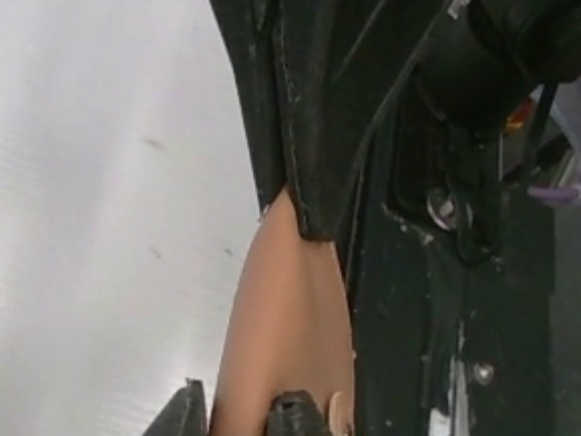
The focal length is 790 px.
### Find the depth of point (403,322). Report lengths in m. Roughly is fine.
Approximately 0.40 m.

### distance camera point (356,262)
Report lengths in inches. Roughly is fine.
Around 16 in.

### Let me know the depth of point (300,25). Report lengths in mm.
Estimated at 165 mm.

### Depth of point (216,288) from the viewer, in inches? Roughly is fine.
14 in.

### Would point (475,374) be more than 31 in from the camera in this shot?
No

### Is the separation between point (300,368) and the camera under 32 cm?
Yes

